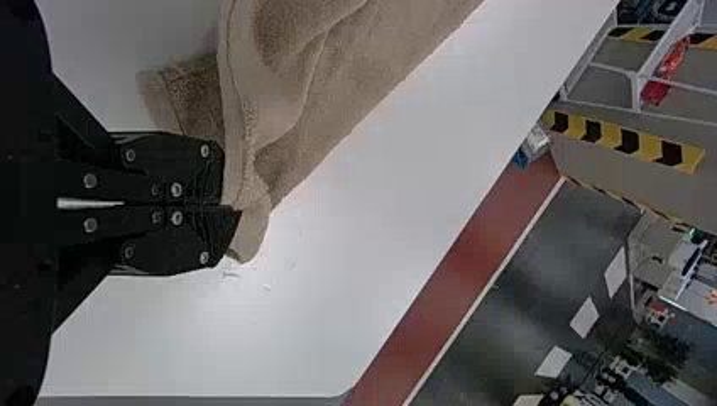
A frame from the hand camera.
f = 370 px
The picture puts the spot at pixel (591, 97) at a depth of 209.9 centimetres.
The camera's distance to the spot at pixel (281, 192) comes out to 31.6 centimetres.
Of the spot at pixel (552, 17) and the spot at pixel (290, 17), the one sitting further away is the spot at pixel (552, 17).
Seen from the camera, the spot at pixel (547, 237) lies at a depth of 328.7 centimetres.
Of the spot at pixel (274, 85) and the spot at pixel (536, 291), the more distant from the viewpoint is the spot at pixel (536, 291).
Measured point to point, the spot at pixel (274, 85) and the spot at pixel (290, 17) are 4.8 centimetres apart.
